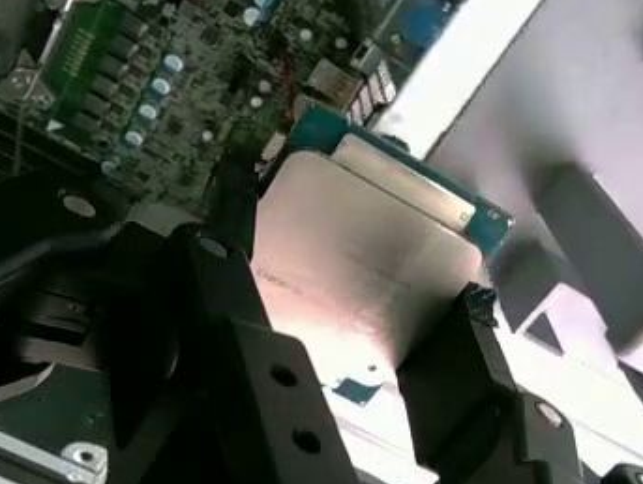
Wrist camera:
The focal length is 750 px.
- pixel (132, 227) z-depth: 0.114 meters.
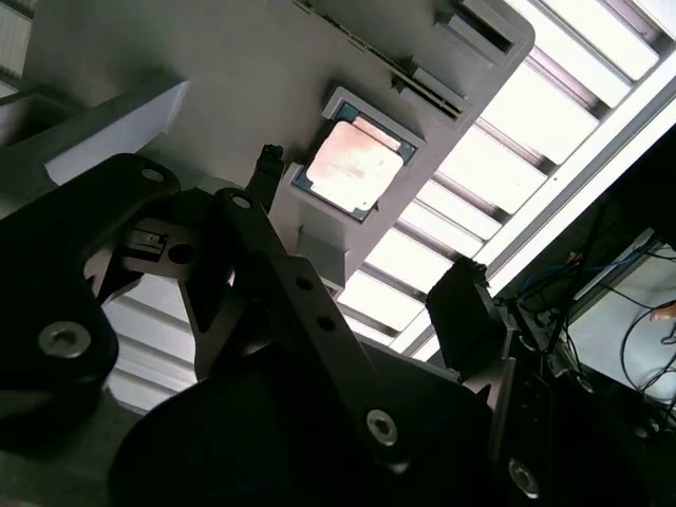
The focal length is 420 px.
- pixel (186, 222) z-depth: 0.100 meters.
